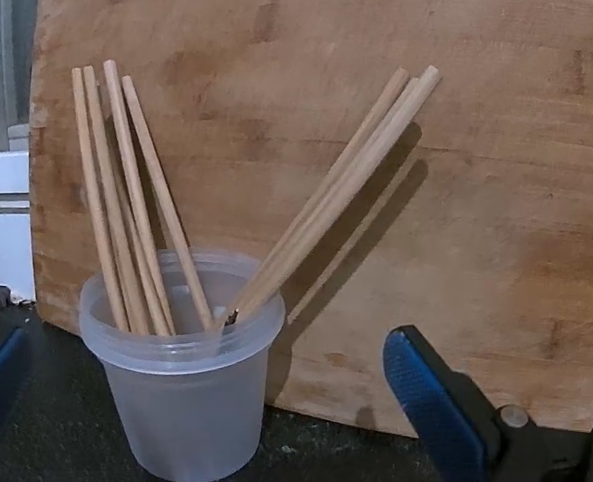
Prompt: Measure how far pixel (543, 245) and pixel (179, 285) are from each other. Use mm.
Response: ~194 mm

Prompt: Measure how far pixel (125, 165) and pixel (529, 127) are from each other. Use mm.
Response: ~215 mm

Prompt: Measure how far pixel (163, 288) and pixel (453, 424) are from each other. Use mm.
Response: ~171 mm

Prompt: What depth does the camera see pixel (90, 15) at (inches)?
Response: ~9.4 in

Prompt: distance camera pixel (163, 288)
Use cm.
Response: ~21.3 cm

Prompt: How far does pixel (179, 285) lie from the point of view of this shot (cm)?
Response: ~22.4 cm

